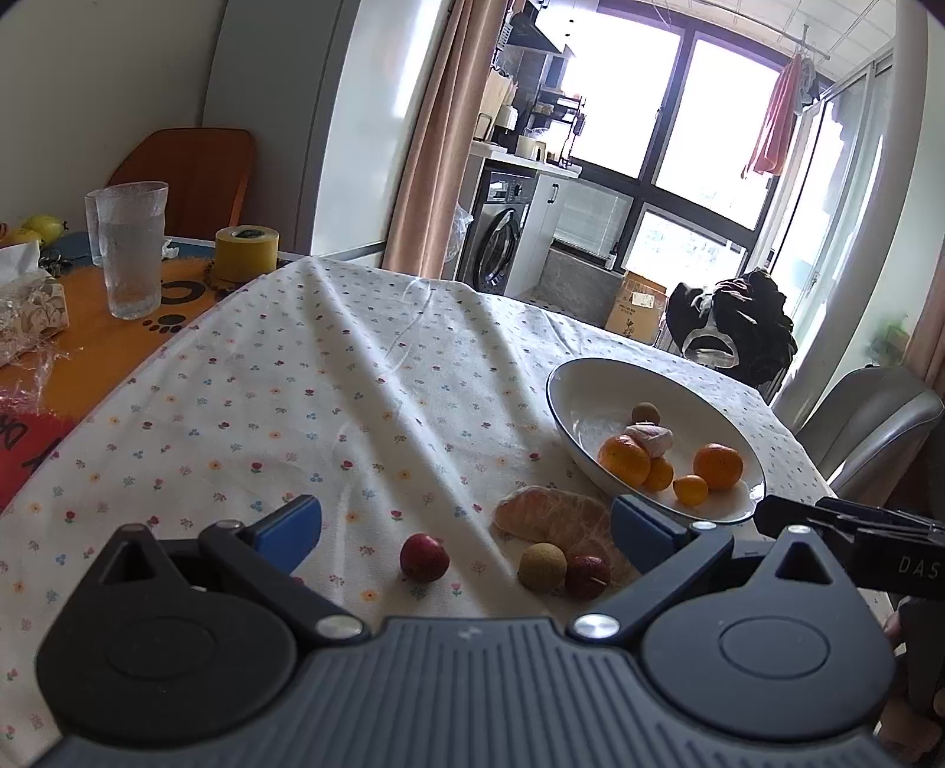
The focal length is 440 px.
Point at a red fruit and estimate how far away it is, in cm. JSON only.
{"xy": [424, 561], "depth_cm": 20.3}
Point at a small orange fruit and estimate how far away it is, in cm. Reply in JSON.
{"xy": [716, 462], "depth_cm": 31.1}
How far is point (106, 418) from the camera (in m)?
0.22
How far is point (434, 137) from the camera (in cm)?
110.2
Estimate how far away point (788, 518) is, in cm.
16.5
